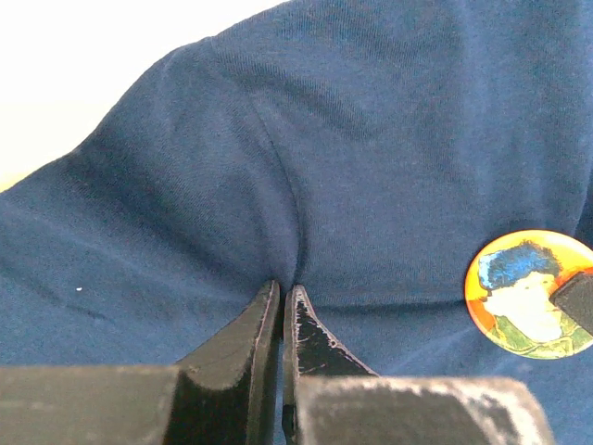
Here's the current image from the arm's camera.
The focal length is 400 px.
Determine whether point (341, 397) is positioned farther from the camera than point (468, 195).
nope
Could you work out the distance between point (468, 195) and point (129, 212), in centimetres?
10.9 cm
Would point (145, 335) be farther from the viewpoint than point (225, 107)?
yep
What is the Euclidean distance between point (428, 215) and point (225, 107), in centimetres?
7.3 cm
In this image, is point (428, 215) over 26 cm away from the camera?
nope
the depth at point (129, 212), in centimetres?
12.5 cm
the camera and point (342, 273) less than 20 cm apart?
yep
